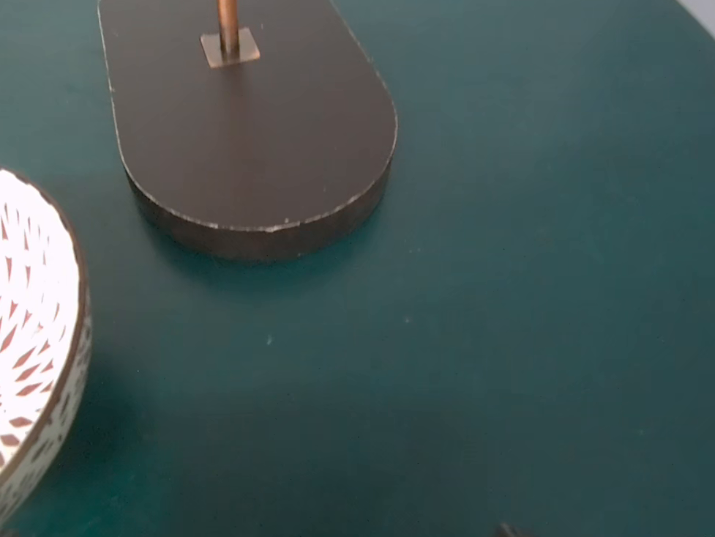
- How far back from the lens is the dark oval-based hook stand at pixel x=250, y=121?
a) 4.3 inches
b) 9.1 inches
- b)
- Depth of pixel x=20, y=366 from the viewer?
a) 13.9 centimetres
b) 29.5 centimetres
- a)
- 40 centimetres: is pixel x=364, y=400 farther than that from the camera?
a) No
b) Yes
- a)
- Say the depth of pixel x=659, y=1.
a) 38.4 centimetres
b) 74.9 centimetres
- a)
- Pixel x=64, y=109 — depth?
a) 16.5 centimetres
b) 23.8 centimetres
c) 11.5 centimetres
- b)
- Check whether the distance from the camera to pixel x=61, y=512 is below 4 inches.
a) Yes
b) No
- b)
